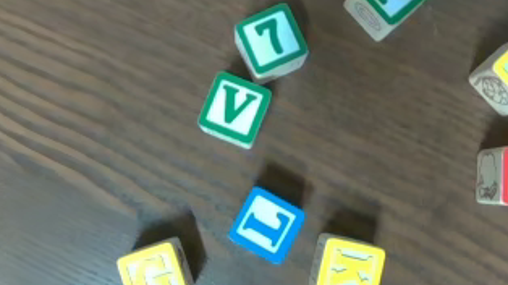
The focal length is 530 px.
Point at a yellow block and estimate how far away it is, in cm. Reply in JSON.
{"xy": [154, 279], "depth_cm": 26.6}
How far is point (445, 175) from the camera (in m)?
0.29
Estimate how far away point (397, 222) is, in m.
0.29
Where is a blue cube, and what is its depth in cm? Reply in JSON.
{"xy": [269, 222], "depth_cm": 26.4}
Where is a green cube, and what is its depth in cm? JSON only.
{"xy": [237, 104], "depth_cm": 26.8}
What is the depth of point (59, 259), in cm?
29.9
